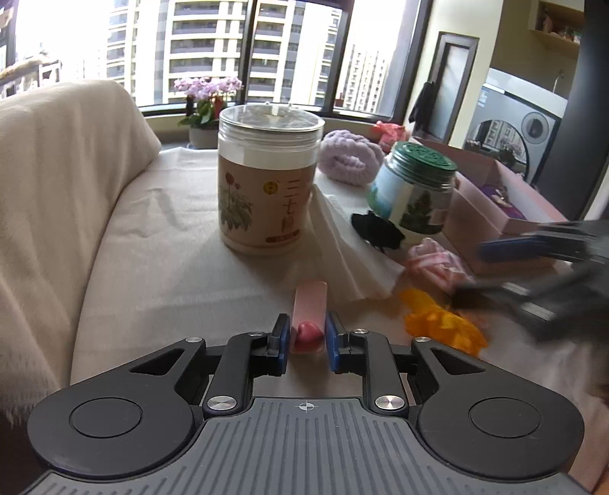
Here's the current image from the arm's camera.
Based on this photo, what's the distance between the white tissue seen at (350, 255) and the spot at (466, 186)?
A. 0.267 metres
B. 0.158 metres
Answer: B.
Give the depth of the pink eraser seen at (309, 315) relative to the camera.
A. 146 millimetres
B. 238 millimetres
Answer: A.
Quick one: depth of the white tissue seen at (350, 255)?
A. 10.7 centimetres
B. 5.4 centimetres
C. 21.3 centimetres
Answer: C.
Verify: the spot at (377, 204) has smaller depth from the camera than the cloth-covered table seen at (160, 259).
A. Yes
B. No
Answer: B.
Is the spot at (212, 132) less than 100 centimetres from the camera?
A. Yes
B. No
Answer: B.
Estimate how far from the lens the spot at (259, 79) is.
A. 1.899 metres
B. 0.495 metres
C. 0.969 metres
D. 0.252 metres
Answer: A.
